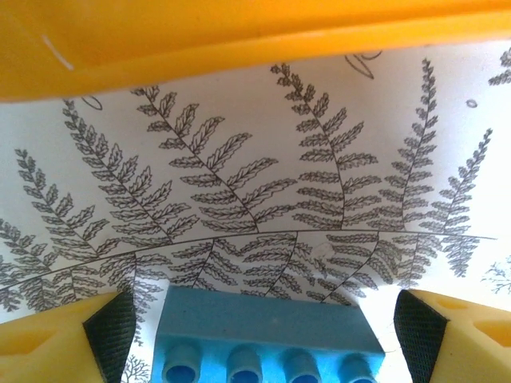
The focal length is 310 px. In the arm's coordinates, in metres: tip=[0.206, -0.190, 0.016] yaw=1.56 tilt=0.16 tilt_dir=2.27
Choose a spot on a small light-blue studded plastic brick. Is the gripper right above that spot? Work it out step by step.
Small light-blue studded plastic brick: at (267, 335)
Where the gripper would land: (264, 305)
Gap right in the picture: about 0.000 m
Gap up in the picture: about -0.004 m
Picture right, in the arm's axes = (cos(yaw), sin(yaw)) = (cos(1.56), sin(1.56)) = (0.011, 1.000)
Picture up, in the arm's axes = (-sin(yaw), cos(yaw)) = (-1.000, 0.011)
Move = gap right * picture right + gap up * picture up = 0.000 * (0.011, 1.000) + (-0.004) * (-1.000, 0.011) = (0.004, 0.000) m
Goal = tip + move = (0.206, -0.190) + (0.004, 0.000) = (0.210, -0.190) m
Length of the move = sqrt(0.004^2 + 0.000^2) = 0.004 m
Lined up (within 0.02 m)? 0.004 < 0.02, so yes
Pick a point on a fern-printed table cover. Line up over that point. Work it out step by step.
Fern-printed table cover: at (255, 199)
Where the gripper would land: (264, 305)
Gap right in the picture: about -0.001 m
Gap up in the picture: about 0.033 m
Picture right, in the arm's axes = (cos(yaw), sin(yaw)) = (cos(1.56), sin(1.56)) = (0.011, 1.000)
Picture up, in the arm's axes = (-sin(yaw), cos(yaw)) = (-1.000, 0.011)
Move = gap right * picture right + gap up * picture up = -0.001 * (0.011, 1.000) + 0.033 * (-1.000, 0.011) = (-0.033, -0.001) m
Goal = tip + move = (0.206, -0.190) + (-0.033, -0.001) = (0.173, -0.191) m
Length of the move = sqrt((-0.033)^2 + (-0.001)^2) = 0.033 m
Already lined up (within 0.02 m)? 0.033 >= 0.02, so no
